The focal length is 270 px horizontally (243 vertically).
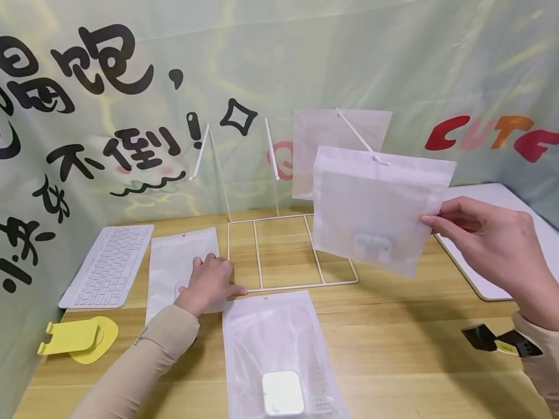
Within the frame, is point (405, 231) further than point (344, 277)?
No

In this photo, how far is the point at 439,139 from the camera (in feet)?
1.942

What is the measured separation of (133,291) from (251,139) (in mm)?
427

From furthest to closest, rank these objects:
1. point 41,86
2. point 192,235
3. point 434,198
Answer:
point 192,235 > point 41,86 > point 434,198

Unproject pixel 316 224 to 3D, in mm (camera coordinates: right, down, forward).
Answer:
(63, 30, 492)

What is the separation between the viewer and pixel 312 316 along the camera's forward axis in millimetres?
487

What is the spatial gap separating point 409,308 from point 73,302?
654 millimetres

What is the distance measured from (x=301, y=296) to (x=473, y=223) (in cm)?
29.5

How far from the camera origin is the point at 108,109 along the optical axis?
0.443 meters

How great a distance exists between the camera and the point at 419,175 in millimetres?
351

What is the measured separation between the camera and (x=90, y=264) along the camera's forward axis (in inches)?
23.24

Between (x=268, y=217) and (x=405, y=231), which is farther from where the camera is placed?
(x=268, y=217)

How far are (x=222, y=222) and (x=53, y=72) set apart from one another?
45.4 centimetres

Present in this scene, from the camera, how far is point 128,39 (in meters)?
0.365

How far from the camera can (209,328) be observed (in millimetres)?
475

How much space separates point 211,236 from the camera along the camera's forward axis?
2.104 feet

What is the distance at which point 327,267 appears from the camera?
57.3 centimetres

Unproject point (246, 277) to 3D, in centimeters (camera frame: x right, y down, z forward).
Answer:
(-7.0, 15.8, 56.6)

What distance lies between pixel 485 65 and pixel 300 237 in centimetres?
45.7

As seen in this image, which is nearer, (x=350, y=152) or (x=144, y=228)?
(x=350, y=152)

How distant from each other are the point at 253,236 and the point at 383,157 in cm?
36.8

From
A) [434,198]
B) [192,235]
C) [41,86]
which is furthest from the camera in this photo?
[192,235]

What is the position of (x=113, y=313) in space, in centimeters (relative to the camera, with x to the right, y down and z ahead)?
(-33.1, 23.1, 50.5)
